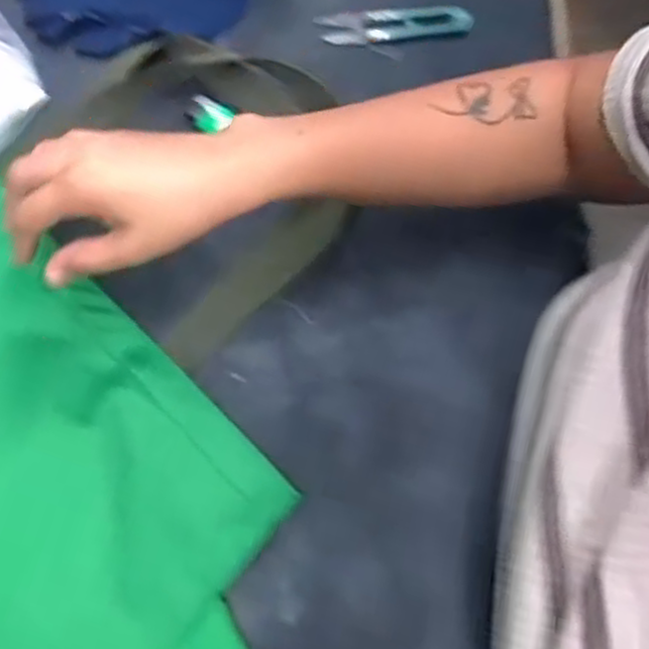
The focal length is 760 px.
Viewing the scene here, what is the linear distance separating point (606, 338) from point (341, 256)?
226 mm

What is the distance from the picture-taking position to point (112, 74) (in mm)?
495

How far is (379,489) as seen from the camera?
1.572 ft

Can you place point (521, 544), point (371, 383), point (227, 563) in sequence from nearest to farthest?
point (521, 544) → point (227, 563) → point (371, 383)

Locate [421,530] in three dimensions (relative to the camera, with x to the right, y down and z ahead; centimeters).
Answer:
(5.0, 11.2, 47.7)

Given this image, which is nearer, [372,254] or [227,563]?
[227,563]

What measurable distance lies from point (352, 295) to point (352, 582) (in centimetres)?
16.2

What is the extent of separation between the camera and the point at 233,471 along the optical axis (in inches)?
17.95

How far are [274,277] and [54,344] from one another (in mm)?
146

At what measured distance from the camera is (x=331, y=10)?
1.738ft

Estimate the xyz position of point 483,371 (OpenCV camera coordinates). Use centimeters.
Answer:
(9.0, 2.4, 48.7)

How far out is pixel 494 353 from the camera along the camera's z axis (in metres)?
0.488

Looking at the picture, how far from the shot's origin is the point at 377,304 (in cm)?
49.7

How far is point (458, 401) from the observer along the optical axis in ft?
1.594

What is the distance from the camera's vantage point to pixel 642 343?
28.6cm

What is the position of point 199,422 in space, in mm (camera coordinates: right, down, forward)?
(-75, 56, 460)

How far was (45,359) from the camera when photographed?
0.457m

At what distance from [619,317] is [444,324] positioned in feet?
0.654

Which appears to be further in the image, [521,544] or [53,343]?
[53,343]

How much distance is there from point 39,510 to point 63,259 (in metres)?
0.151

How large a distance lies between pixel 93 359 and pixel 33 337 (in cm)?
4.0

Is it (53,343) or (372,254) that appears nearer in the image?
(53,343)

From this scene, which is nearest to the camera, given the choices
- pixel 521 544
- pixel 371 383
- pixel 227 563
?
pixel 521 544
